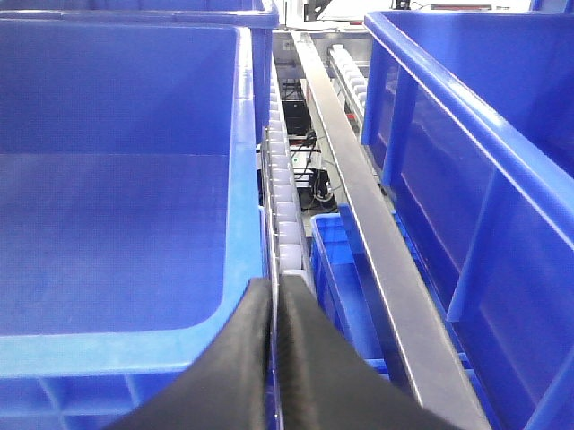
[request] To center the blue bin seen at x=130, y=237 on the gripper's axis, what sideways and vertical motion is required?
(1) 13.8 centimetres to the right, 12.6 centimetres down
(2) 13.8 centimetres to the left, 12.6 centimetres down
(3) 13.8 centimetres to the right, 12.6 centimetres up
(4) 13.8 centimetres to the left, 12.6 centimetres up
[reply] 2
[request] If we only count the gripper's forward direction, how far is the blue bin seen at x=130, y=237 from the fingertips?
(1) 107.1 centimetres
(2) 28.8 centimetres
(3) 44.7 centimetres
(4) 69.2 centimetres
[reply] 2
